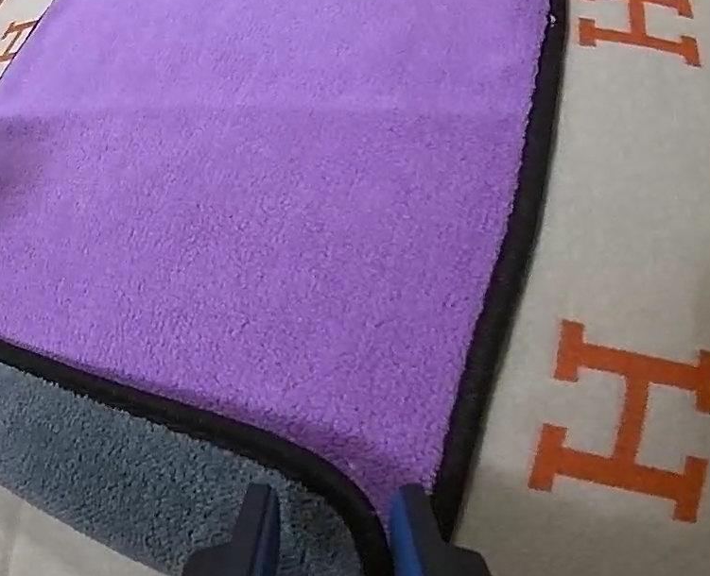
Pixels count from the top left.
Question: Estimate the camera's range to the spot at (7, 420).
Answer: About 16.3 cm.

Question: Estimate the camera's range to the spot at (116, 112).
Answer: About 22.3 cm.

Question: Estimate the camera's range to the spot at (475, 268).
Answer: About 15.5 cm.

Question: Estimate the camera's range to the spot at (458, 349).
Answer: About 14.7 cm.

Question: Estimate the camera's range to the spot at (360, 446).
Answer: About 14.3 cm.

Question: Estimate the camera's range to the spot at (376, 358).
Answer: About 15.2 cm.

